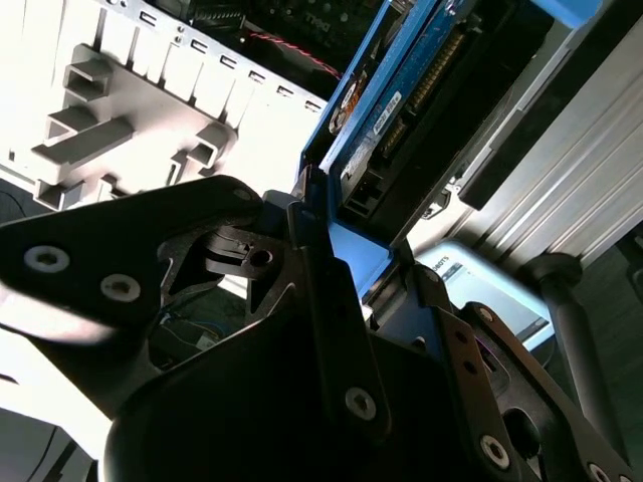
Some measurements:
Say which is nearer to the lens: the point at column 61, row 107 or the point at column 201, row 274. the point at column 201, row 274
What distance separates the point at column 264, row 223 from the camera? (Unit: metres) approx. 0.113 m
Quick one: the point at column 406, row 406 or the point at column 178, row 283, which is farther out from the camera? the point at column 178, row 283
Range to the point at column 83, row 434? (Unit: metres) approx. 0.066 m
